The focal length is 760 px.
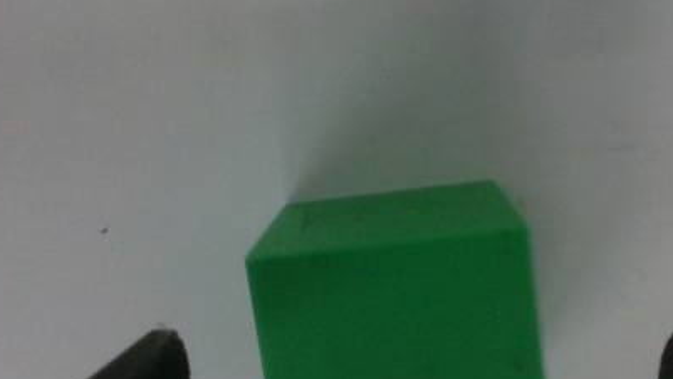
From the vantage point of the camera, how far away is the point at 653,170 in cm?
17.0

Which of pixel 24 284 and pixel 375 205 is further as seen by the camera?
pixel 24 284

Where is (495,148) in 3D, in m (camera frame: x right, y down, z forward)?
(0.036, -0.009, 0.172)

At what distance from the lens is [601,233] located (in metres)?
0.174

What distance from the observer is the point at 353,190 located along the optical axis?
175 mm

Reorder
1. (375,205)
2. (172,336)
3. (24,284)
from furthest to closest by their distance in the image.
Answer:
(24,284)
(375,205)
(172,336)

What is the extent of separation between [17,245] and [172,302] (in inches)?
1.48

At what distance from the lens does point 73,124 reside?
17.5cm

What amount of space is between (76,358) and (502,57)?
0.123 metres

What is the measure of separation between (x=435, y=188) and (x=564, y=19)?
4.7cm

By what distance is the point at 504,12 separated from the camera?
16.6 centimetres

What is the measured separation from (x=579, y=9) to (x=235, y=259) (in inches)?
3.79

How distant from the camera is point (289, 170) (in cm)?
17.5

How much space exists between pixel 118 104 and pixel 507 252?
0.312 ft

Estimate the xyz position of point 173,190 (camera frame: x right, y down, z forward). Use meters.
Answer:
(-0.037, 0.000, 0.177)

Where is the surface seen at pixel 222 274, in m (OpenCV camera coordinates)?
(-0.027, 0.020, 0.181)

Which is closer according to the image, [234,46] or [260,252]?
[260,252]

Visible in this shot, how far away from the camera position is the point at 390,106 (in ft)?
0.561

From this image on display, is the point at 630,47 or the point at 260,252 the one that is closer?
the point at 260,252

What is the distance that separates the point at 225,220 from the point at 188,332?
0.029m

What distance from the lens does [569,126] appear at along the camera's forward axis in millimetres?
170

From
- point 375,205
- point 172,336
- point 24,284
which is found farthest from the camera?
point 24,284

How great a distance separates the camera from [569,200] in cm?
17.3
